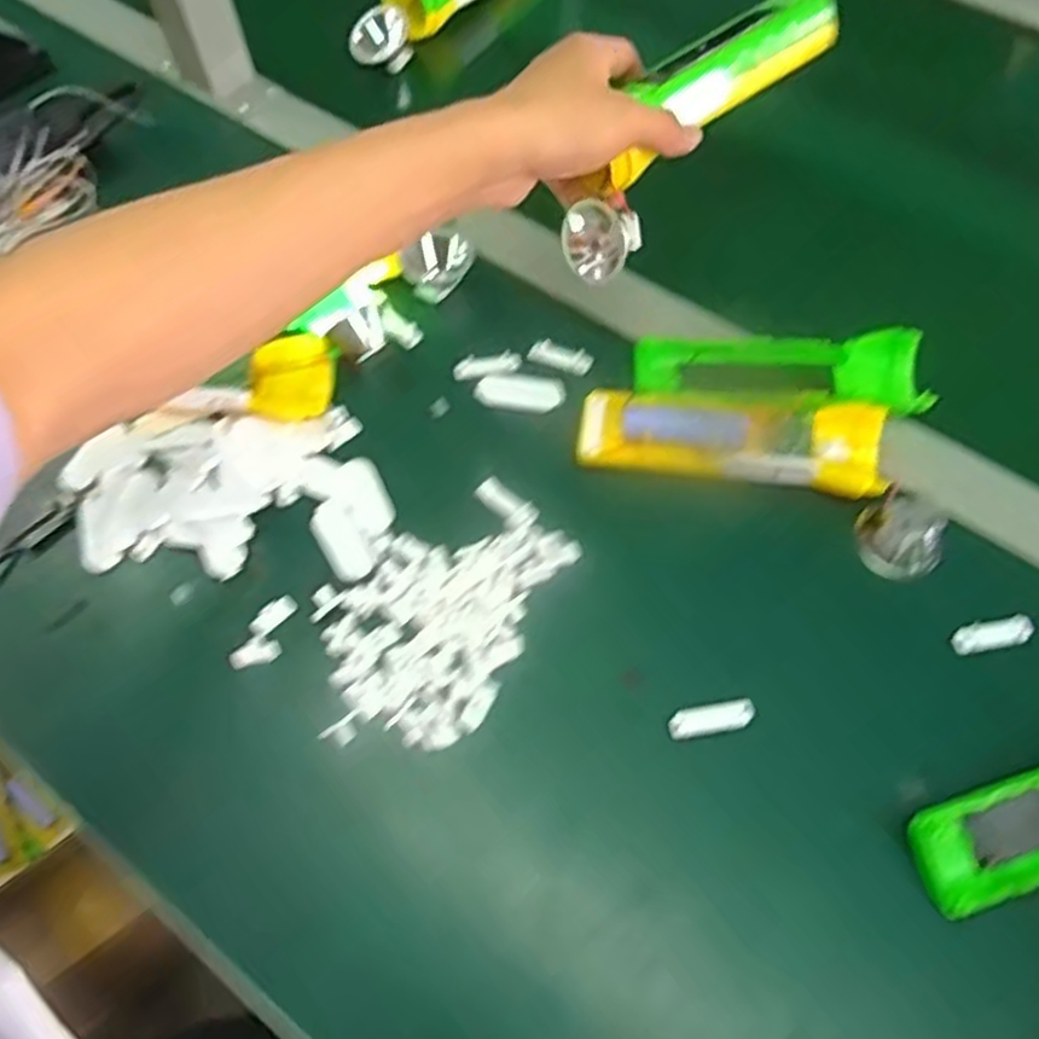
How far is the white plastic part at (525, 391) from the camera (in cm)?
49.1
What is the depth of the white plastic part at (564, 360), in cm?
50.2
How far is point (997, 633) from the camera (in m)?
0.414
